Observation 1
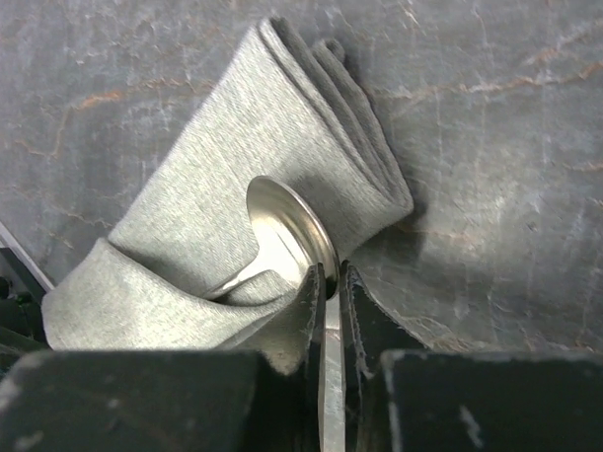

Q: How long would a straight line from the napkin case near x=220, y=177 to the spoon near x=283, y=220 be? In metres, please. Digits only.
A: 0.050
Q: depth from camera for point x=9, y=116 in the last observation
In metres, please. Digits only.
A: 0.414
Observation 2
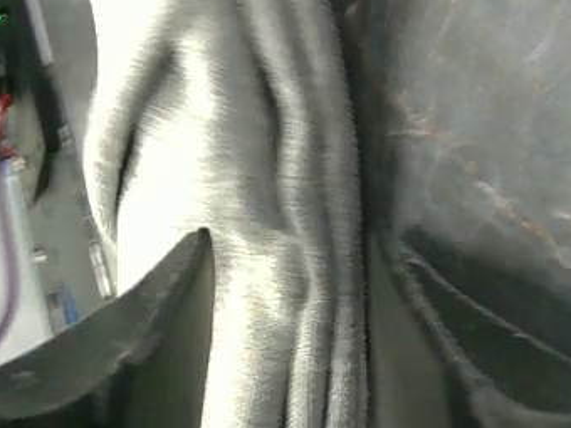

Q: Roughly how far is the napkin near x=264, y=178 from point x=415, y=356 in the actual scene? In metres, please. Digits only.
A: 0.067
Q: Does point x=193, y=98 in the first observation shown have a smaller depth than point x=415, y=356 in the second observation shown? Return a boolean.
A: False
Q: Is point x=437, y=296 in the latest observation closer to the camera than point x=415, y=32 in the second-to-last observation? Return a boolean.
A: True
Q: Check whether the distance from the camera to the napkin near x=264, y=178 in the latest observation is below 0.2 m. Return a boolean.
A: True
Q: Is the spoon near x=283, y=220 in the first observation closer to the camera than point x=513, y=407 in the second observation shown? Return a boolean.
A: False
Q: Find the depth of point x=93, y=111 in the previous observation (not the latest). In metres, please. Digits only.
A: 0.305
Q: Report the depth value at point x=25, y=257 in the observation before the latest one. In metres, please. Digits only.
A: 0.400
